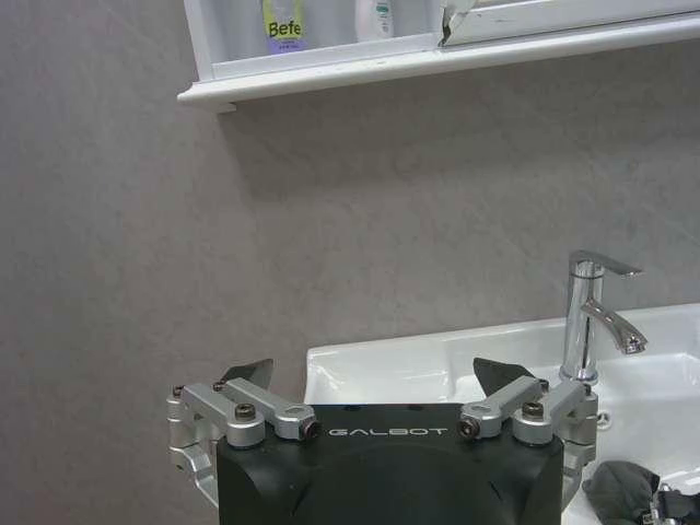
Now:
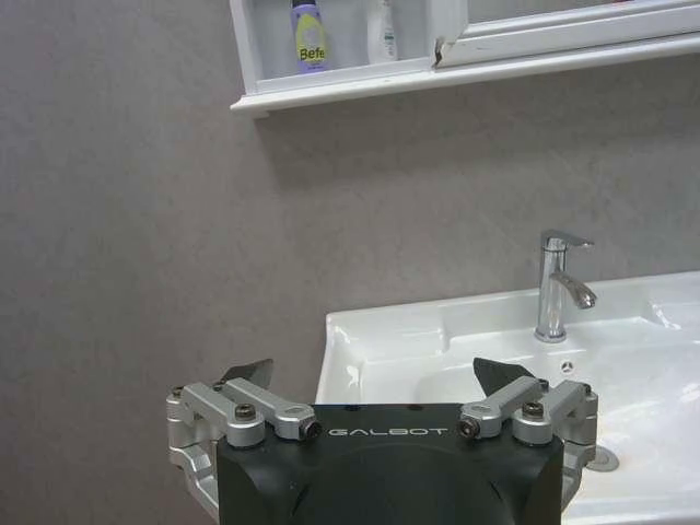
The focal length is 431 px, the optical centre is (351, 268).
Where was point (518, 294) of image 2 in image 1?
[540, 325]
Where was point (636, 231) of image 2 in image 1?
[681, 250]
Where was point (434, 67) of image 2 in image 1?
[441, 45]
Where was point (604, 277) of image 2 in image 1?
[641, 304]
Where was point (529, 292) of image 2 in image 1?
[553, 323]
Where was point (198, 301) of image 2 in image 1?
[154, 333]
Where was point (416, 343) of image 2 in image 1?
[416, 387]
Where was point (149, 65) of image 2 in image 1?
[85, 45]
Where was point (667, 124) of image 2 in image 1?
out of view
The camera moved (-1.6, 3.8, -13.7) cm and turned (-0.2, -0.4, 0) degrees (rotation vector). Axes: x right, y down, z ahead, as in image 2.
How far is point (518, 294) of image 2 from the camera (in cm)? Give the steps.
In image 1: (540, 325)
Lens distortion: small
With the camera's turn undone = (540, 325) rotated by (0.2, 0.4, 0) degrees = (544, 324)
Disparity in y = 324 − 294 = 30 px
Pixels from centre = 324 − 268 = 56 px
Depth = (focal length × move down − pixels from centre × move ahead) ÷ disparity = (431 × 3.8 − 56 × (-13.7)) ÷ 30 = (1637.8 − (-767.2)) ÷ 30 = 2405 ÷ 30 = 80.2 cm
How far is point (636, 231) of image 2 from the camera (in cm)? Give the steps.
In image 1: (681, 250)
Lens distortion: small
With the camera's turn undone = (681, 250) rotated by (0.2, 0.4, 0) degrees = (686, 248)
Disparity in x = 686 − 636 = 50 px
Pixels from centre = 686 − 351 = 335 px
Depth = (focal length × move right − pixels from centre × move ahead) ÷ disparity = (431 × (-1.6) − 335 × (-13.7)) ÷ 50 = (-689.6 − (-4589.5)) ÷ 50 = 3899.9 ÷ 50 = 78.0 cm
